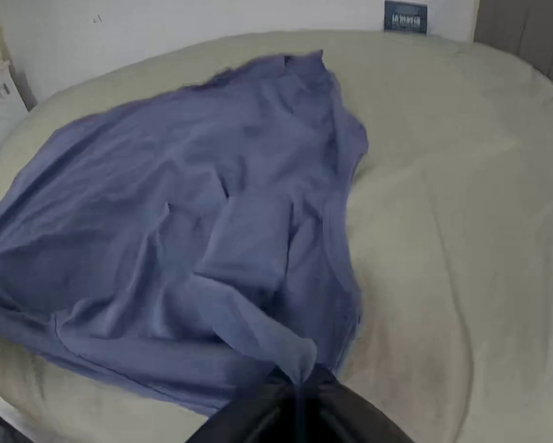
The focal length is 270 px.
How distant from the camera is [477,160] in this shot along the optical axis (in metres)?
0.247

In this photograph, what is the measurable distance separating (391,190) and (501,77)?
0.488 meters

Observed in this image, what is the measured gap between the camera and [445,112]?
313mm

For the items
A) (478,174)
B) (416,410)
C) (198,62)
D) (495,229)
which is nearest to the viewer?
(416,410)

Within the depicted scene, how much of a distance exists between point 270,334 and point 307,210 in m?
0.110

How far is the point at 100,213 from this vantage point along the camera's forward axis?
0.254 m

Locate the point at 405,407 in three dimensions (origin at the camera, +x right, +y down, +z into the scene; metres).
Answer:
(0.074, 0.109, 0.123)

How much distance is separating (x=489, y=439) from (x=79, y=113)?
2.920ft

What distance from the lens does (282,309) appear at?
160 mm

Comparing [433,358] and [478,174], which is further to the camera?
[478,174]

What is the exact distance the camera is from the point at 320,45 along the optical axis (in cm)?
59.5

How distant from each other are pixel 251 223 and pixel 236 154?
0.108 metres

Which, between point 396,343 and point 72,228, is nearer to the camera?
point 396,343

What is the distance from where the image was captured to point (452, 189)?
0.226 metres

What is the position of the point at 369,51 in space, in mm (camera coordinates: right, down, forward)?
(200, -394, 524)

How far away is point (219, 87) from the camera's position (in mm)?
405

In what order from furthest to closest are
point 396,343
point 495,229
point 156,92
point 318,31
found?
point 318,31, point 156,92, point 495,229, point 396,343

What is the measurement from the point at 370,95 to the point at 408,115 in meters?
0.073

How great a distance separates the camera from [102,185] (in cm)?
28.9

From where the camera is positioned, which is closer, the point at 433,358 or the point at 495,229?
the point at 433,358

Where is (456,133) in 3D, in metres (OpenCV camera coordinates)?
(0.220, -0.116, 0.280)

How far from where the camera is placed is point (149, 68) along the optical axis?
73.0 cm

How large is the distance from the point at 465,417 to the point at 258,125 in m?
0.338
